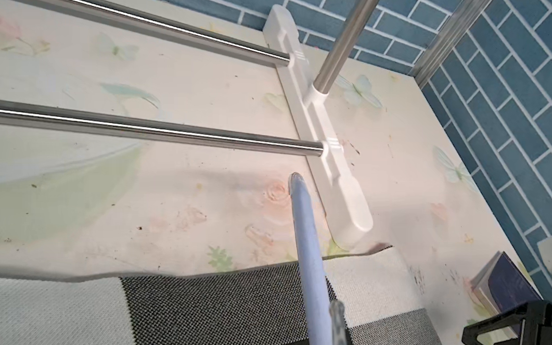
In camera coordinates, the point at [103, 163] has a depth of 36.0 cm.
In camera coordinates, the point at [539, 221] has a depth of 55.0 cm.
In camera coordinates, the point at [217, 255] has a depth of 34.3 cm.
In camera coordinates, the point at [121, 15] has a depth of 44.3 cm.
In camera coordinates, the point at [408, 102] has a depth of 69.0 cm.
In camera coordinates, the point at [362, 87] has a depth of 64.6 cm.
